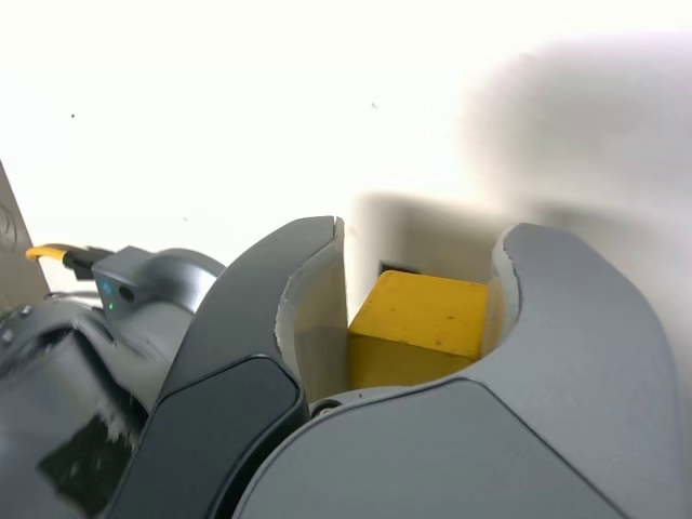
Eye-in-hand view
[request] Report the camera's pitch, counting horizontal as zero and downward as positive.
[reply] 53°
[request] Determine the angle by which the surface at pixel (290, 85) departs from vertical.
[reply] 90°
